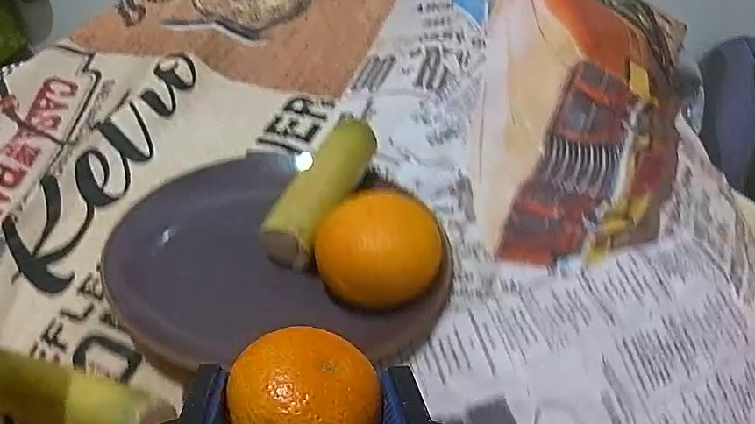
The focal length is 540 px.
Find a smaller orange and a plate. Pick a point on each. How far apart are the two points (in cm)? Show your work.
Smaller orange: pixel (381, 243), depth ≈ 26.2 cm
Plate: pixel (190, 278), depth ≈ 30.4 cm
Offset across the image ≈ 10.3 cm
Depth offset = 30.4 − 26.2 = 4.2 cm
Total distance = √(offset across the image² + depth offset²) = √(10.3² + 4.2²) = 11.1 cm
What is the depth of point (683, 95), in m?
0.514
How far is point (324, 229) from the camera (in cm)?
28.3
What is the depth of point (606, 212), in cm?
31.0
